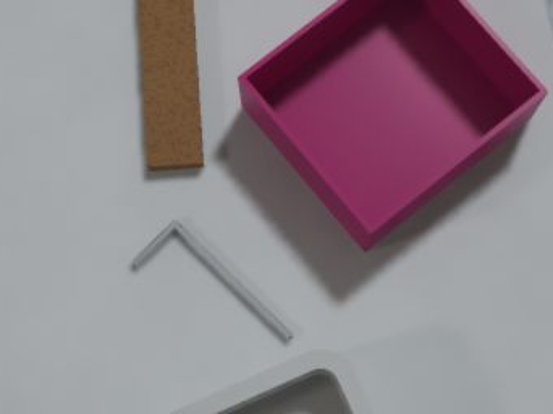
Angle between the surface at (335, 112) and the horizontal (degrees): 0
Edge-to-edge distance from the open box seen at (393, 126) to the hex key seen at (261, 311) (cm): 4.0
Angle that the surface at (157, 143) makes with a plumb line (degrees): 90
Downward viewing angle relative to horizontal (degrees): 75
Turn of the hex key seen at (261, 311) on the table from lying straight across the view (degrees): 45
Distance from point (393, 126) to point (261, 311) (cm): 8.5
